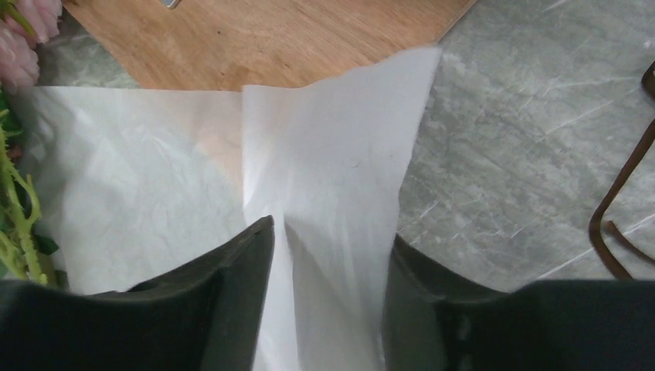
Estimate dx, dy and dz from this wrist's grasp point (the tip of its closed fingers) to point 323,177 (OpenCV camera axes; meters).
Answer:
(-0.001, -0.023, 0.083)

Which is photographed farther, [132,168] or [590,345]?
[132,168]

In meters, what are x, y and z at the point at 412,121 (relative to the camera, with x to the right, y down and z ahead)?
(0.055, -0.043, 0.233)

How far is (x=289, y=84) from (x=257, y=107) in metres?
0.028

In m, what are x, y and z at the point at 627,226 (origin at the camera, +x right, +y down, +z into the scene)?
(0.185, 0.027, 0.209)

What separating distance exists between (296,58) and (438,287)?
0.670 ft

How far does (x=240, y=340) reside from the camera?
0.278 ft

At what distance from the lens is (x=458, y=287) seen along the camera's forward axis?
3.30 inches

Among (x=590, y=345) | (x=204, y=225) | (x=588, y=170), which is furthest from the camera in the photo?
(x=204, y=225)

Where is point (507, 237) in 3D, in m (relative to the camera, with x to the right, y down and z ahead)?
(0.114, 0.035, 0.220)

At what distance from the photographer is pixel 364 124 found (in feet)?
0.755

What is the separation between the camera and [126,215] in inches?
10.51

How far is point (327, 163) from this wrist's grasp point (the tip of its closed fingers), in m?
0.088

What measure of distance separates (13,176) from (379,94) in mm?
287

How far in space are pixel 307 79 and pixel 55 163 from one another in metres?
0.228

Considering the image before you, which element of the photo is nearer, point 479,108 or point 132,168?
point 479,108

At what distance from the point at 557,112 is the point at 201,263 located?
235mm

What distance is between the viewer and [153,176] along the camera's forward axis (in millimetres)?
265

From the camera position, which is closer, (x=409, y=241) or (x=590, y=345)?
(x=590, y=345)

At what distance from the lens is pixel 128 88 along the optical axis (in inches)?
10.78

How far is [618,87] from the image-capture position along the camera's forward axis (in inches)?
8.44

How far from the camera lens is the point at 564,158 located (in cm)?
21.7

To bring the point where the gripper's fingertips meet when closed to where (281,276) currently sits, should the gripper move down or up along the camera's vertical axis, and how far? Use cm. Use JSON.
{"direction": "down", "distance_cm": 4.7}

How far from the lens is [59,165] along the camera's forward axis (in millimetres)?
280

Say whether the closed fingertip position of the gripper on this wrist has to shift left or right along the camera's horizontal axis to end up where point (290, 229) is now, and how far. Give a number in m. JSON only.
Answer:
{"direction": "left", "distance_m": 0.024}

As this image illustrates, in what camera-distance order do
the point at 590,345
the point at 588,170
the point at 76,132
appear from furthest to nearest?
the point at 76,132 → the point at 588,170 → the point at 590,345

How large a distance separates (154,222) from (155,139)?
2.59 inches
